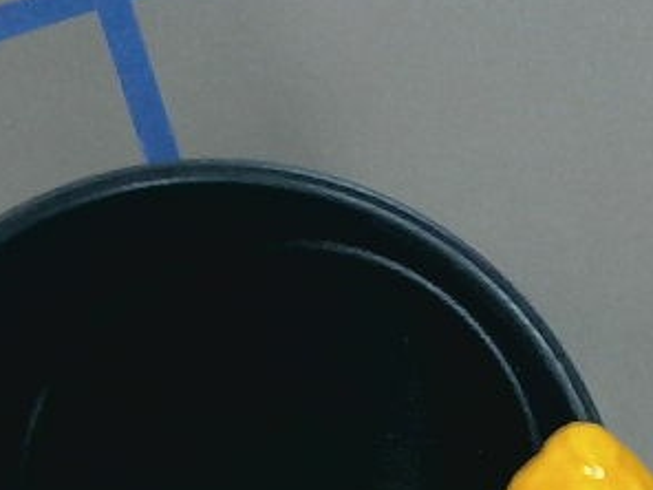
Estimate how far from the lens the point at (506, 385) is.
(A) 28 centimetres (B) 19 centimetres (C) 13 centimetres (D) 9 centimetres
A
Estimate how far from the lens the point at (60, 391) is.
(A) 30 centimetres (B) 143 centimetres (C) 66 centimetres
A
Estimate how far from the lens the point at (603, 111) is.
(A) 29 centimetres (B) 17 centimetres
A
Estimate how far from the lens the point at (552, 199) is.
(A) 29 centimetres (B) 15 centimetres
A
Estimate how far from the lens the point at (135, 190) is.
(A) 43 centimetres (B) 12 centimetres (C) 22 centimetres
C
